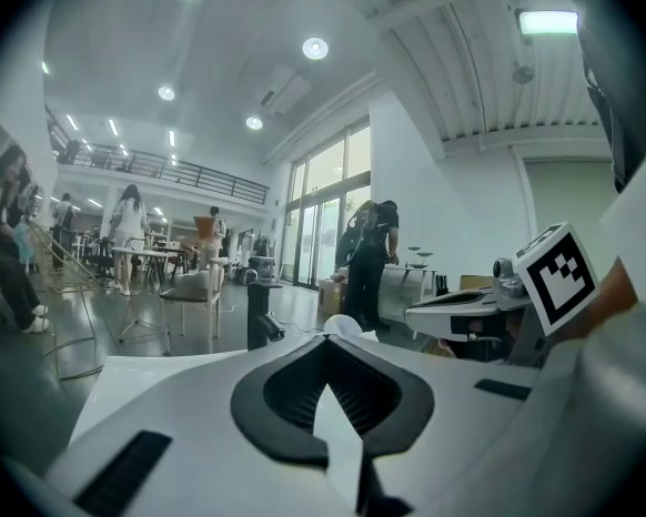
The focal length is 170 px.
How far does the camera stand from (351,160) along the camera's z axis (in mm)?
3728

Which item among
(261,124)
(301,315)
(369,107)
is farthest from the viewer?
(261,124)

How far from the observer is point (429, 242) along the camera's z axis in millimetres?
2138

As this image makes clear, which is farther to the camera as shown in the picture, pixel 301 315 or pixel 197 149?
pixel 197 149

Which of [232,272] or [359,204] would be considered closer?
[359,204]

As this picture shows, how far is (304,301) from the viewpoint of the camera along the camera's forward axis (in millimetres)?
3005

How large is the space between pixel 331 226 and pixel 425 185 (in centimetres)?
232.4

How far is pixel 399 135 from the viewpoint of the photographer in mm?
2480

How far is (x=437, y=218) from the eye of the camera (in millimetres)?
2055

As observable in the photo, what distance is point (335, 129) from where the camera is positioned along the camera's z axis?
13.216 feet

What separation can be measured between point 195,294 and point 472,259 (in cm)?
287.1

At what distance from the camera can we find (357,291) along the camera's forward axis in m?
1.853

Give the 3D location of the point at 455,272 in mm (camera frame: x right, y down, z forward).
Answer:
(1725, 184, 1853)

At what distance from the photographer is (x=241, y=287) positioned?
11.453ft

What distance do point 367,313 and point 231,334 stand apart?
144.3 cm

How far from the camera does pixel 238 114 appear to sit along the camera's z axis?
3.944 metres

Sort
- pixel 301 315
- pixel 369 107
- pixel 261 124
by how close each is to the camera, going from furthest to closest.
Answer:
1. pixel 261 124
2. pixel 369 107
3. pixel 301 315

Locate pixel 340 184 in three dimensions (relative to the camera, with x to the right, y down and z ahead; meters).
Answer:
(0.412, -1.765, 3.796)

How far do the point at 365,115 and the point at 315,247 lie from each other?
370.3 centimetres

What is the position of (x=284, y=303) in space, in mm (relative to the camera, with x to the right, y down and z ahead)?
(-631, 744, 2681)

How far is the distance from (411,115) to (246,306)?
314.0 centimetres

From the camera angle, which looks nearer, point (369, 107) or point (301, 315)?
point (301, 315)

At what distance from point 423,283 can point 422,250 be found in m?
0.816
